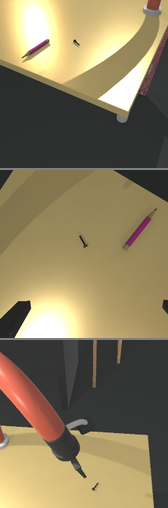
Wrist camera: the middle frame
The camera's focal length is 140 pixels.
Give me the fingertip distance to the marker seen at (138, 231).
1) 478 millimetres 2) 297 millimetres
2) 297 millimetres
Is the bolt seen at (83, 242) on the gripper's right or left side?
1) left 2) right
1) left
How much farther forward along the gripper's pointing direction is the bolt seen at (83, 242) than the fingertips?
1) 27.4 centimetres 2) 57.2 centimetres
1) 27.4 centimetres
